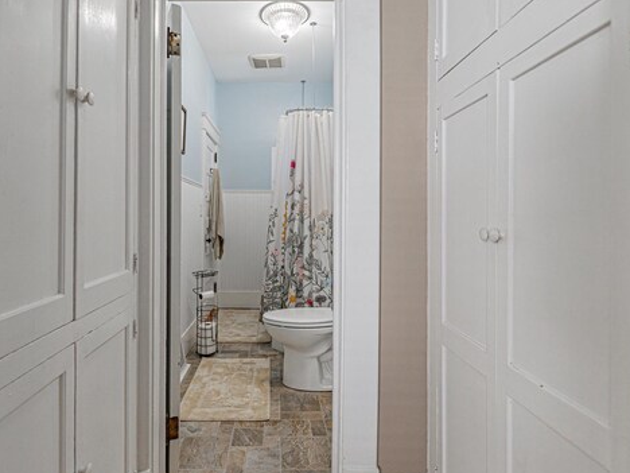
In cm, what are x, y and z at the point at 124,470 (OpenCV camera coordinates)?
(-63, 77, 145)

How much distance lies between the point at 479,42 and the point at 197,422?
7.39 feet

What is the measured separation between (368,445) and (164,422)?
798 mm

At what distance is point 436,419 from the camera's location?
165 cm

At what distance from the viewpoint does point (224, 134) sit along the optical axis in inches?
199

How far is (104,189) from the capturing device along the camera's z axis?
48.6 inches

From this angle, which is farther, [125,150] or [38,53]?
[125,150]

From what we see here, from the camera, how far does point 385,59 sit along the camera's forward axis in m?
1.70

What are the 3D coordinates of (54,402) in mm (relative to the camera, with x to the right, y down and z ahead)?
(-595, 377, 980)

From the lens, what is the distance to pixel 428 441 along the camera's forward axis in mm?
1735

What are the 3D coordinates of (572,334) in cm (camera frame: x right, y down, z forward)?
(50, 19, 92)

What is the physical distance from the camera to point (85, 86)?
1.09m

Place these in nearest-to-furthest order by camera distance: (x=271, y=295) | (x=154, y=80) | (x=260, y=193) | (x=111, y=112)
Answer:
1. (x=111, y=112)
2. (x=154, y=80)
3. (x=271, y=295)
4. (x=260, y=193)

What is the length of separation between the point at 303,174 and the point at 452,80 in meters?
2.31

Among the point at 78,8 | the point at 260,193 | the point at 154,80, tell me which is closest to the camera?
the point at 78,8

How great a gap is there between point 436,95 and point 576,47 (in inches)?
30.5

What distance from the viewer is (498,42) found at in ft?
3.87

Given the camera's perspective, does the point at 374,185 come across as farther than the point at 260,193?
No

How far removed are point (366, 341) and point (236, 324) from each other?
3.02 m

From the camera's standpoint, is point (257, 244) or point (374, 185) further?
point (257, 244)

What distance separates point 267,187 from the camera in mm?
5154

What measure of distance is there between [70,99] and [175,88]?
2.93ft

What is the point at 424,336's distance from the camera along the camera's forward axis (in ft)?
5.74
